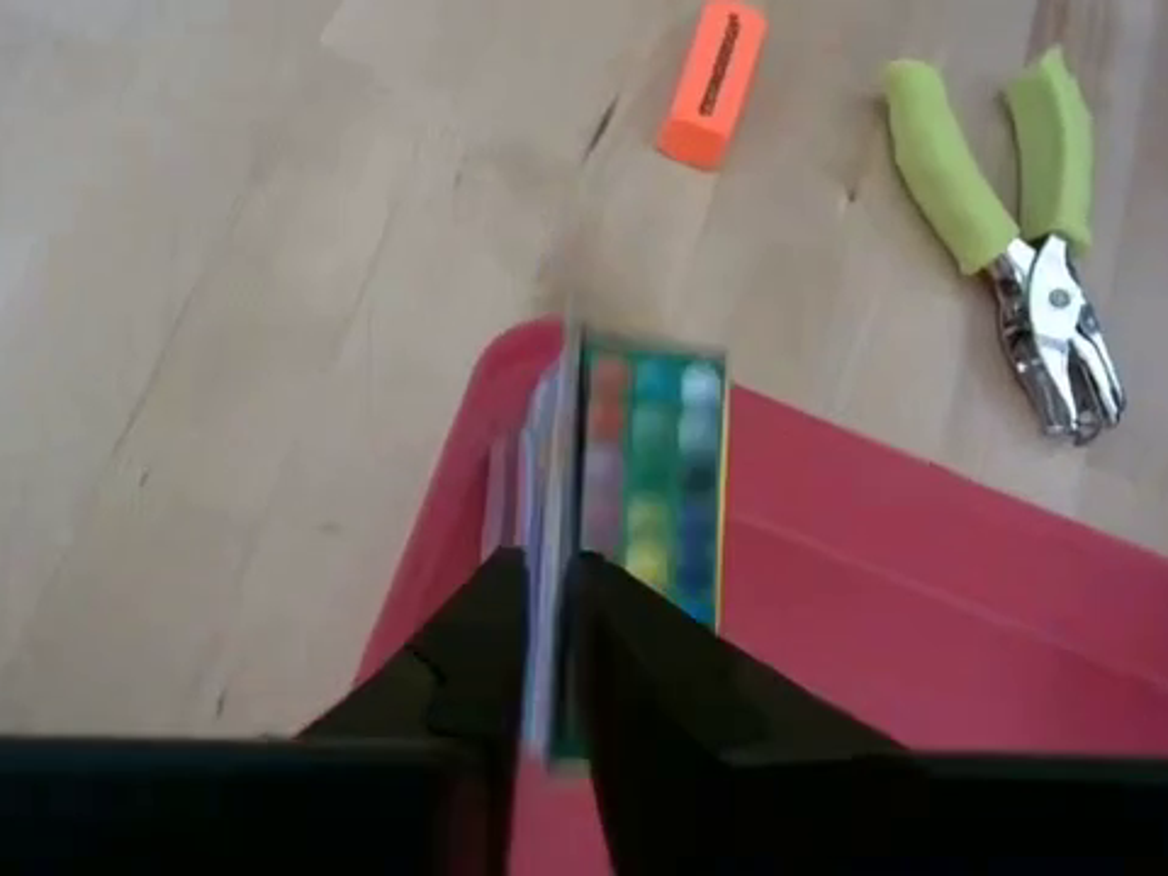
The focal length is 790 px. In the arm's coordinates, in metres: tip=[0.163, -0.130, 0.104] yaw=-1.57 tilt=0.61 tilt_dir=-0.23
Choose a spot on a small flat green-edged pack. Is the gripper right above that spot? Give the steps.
Small flat green-edged pack: pixel (638, 463)
Going straight down, the gripper lands at: (441, 614)
Offset right in the picture ≈ 0.020 m
Offset up in the picture ≈ 0.020 m
Picture right, in the arm's axes = (cos(yaw), sin(yaw)) = (cos(-1.57), sin(-1.57)) = (0.001, -1.000)
Picture up, in the arm's axes = (-sin(yaw), cos(yaw)) = (1.000, 0.001)
Move = offset right * picture right + offset up * picture up = 0.020 * (0.001, -1.000) + 0.020 * (1.000, 0.001) = (0.020, -0.020) m
New position = tip + move = (0.163, -0.130) + (0.020, -0.020) = (0.183, -0.150) m
Length of the move = sqrt(0.020^2 + (-0.020)^2) = 0.028 m
Lined up (within 0.02 m)? 0.028 >= 0.02, so no
